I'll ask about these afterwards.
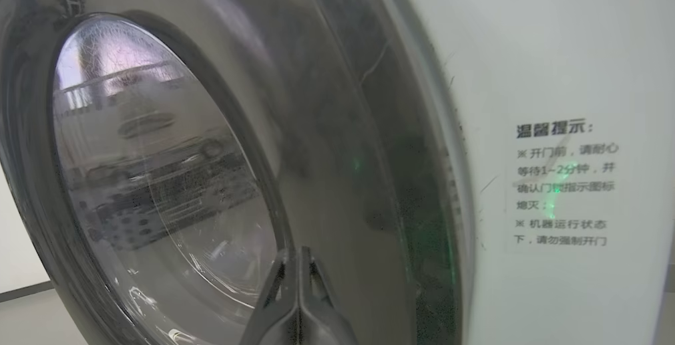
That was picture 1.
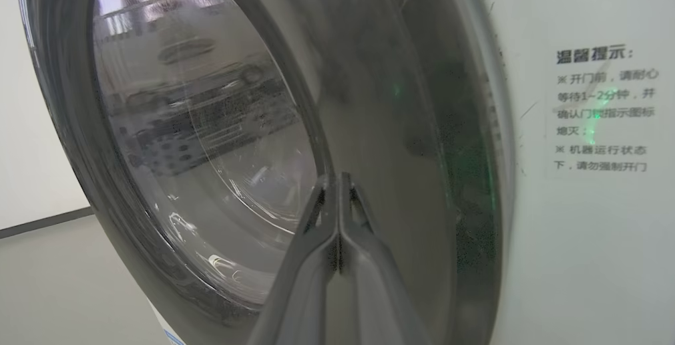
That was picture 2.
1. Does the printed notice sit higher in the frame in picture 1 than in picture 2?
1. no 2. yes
1.
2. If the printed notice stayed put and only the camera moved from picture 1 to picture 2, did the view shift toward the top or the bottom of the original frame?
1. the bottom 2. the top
1.
